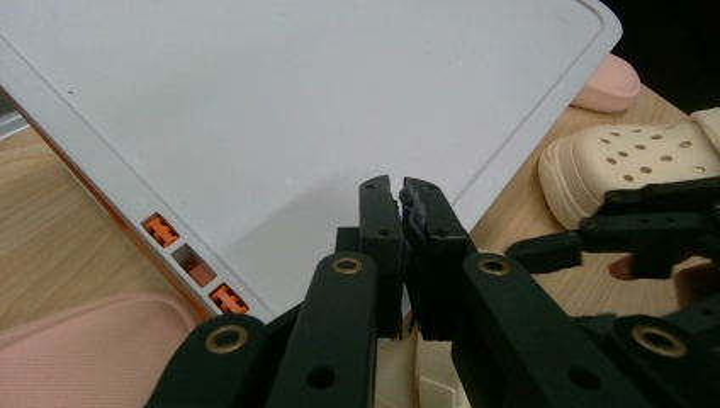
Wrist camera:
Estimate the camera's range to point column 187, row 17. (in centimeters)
13.5 centimeters.
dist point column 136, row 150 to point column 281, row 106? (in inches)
1.8 inches.
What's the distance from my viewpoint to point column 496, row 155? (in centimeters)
13.4 centimeters.
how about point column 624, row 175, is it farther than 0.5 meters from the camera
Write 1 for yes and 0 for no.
0
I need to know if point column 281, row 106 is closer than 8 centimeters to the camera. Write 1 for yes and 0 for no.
0
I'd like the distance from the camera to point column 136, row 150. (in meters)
0.106 meters.
